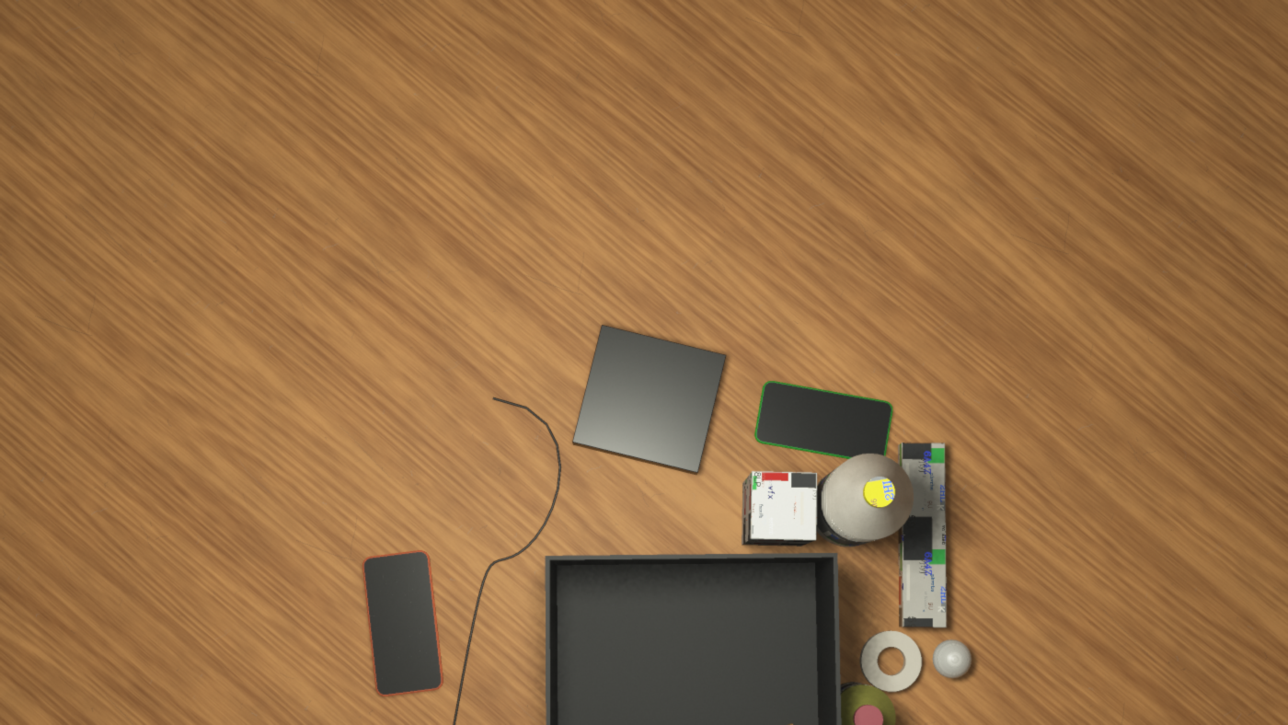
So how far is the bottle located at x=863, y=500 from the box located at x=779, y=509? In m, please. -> around 0.12 metres
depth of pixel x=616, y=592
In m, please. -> around 2.36 metres
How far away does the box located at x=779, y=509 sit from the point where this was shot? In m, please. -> around 2.18 metres
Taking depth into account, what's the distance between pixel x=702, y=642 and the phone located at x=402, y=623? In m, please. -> around 0.34 metres
